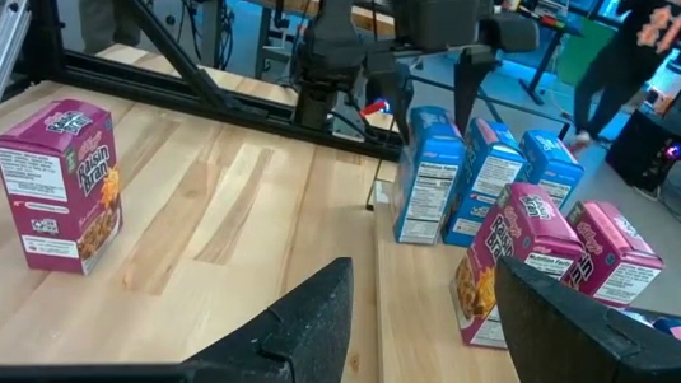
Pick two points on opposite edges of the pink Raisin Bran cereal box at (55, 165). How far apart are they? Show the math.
Actual size ≈ 13.3 cm
Edges: (48, 104), (69, 271)
Apparent size = √((69 - 48)² + (271 - 104)²) = 168 px
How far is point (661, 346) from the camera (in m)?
0.062
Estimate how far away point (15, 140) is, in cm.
27.5
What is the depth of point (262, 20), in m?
2.349
